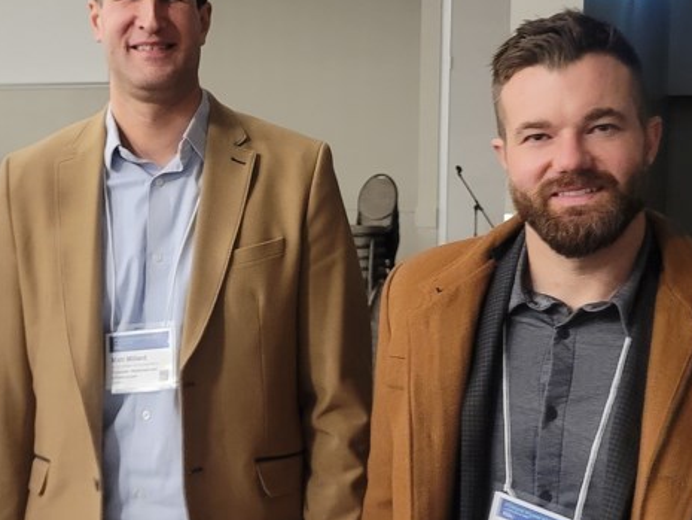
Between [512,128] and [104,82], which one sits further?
[104,82]

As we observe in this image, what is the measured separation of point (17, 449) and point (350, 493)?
554mm

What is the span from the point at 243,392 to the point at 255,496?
18cm

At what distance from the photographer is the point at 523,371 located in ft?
4.13

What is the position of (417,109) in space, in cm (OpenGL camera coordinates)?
(58, 125, -667)

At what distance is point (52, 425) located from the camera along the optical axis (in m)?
1.26

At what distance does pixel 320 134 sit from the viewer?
7.02 m

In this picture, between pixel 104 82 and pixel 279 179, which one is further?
pixel 104 82

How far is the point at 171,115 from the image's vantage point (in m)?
1.25

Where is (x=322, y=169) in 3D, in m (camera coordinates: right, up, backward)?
(-0.04, 0.15, -1.31)

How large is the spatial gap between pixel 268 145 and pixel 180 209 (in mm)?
177

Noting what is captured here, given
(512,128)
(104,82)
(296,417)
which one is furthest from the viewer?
(104,82)

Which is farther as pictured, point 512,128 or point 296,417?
point 296,417

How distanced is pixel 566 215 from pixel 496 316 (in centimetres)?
21

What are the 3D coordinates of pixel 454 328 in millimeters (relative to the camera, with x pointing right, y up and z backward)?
(161, -102, -1259)

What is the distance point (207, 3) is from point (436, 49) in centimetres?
510

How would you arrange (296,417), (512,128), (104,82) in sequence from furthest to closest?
(104,82) → (296,417) → (512,128)

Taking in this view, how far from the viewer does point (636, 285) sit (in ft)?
3.96

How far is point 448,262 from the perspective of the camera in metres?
1.32

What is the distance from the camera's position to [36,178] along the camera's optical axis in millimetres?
1251

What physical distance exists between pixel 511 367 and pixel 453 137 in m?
2.48

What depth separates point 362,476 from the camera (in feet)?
4.46

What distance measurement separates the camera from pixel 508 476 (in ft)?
4.11
